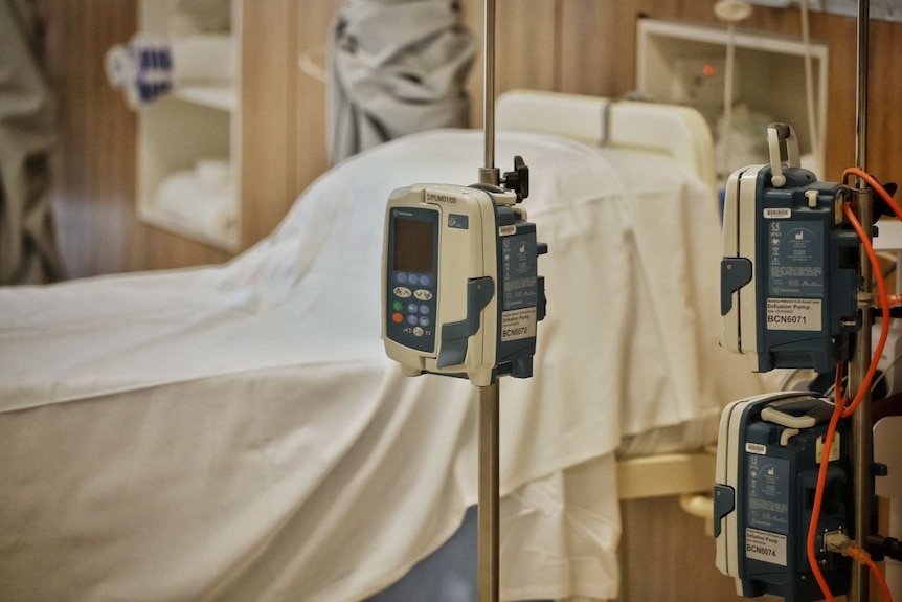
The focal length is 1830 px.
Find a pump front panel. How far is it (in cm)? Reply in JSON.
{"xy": [412, 277], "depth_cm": 187.9}
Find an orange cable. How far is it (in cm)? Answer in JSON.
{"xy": [882, 304], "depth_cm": 174.2}
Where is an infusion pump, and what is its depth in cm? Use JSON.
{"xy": [788, 264], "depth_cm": 175.1}
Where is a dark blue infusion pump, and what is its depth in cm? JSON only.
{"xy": [461, 283], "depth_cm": 183.9}
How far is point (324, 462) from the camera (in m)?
2.195
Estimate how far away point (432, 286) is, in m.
1.859
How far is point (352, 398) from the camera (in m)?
2.239
